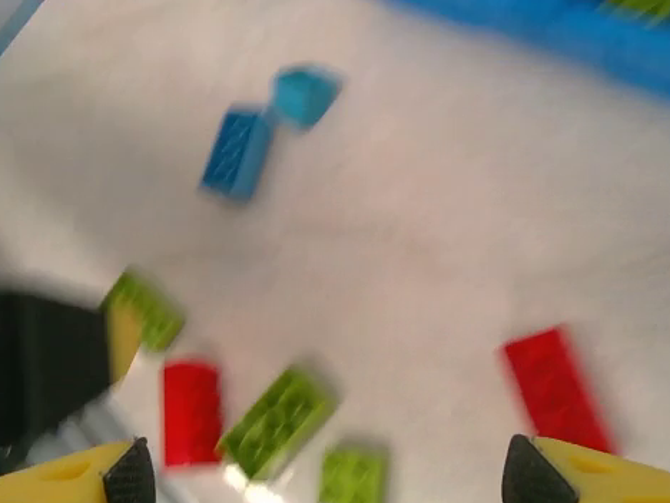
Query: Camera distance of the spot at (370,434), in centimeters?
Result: About 31.0 centimeters from the camera.
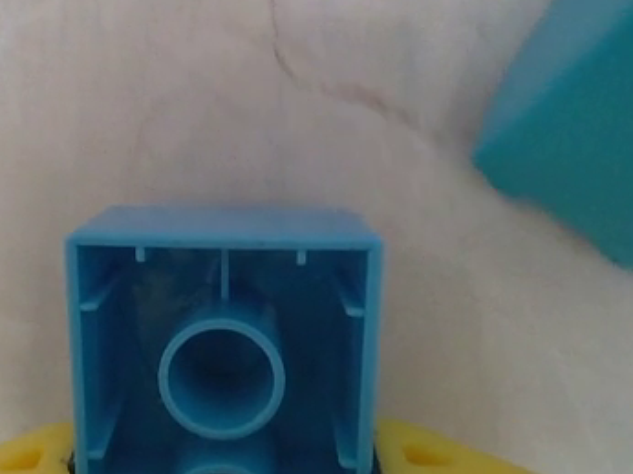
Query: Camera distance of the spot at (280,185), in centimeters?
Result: About 9.7 centimeters from the camera.
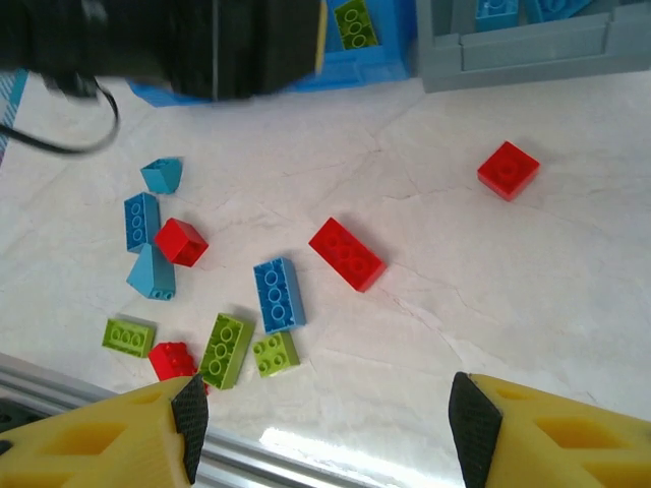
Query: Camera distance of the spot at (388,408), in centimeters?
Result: About 32.0 centimeters from the camera.
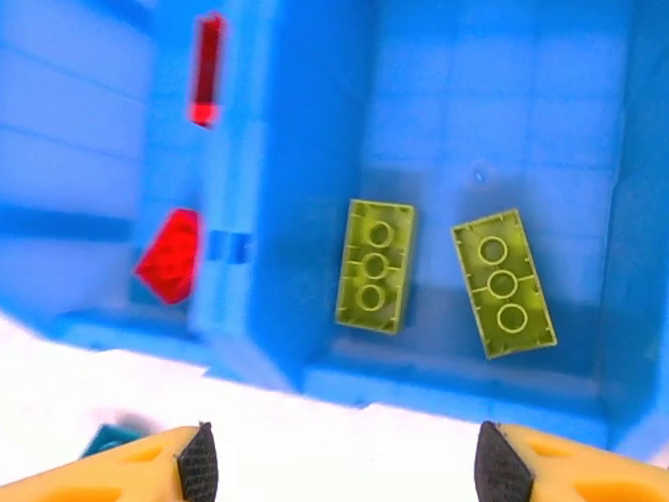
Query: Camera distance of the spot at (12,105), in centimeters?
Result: About 25.5 centimeters from the camera.
